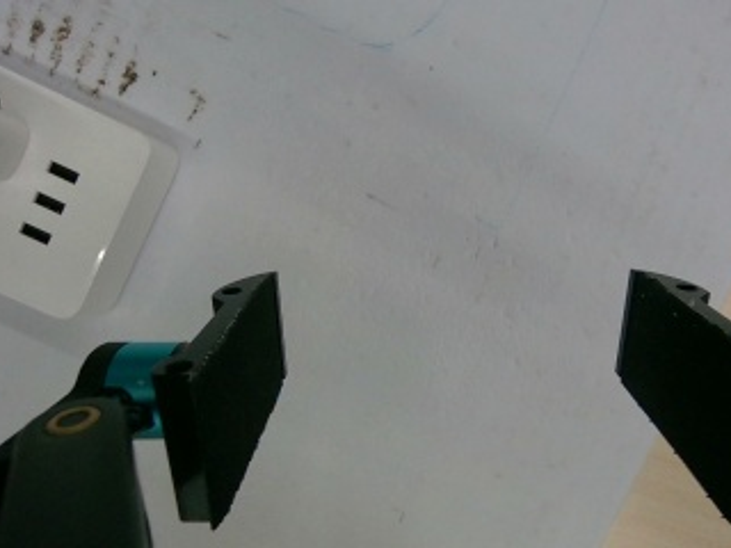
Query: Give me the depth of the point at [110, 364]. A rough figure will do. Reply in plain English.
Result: About 3 inches.
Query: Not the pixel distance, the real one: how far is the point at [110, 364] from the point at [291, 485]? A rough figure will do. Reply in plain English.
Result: Just about 8 inches.
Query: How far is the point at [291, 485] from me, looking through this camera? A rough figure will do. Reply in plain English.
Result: The camera is 10 inches from the point at [291, 485].
